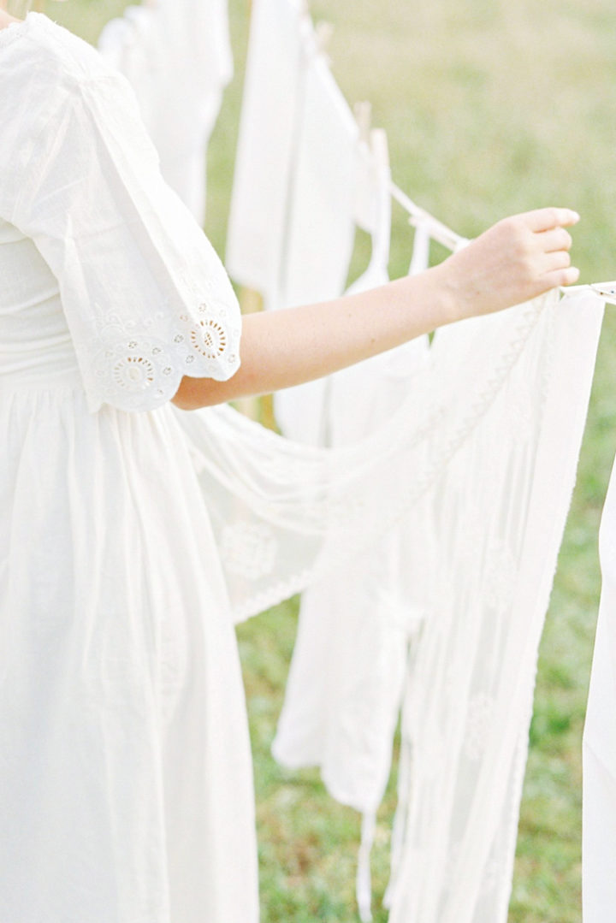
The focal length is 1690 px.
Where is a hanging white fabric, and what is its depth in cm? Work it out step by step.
Pixel: (357, 590)
Opposite edges: (338, 797), (375, 133)
Apparent size = √((375 - 338)² + (797 - 133)²) = 665 px
Physical size ≈ 72.0 cm
Depth = focal length × physical size / apparent size = 1690 × 72.0 / 665 = 183.0 cm
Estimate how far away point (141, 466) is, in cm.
129.3
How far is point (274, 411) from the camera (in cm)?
227.6
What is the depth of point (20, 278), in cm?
121.0
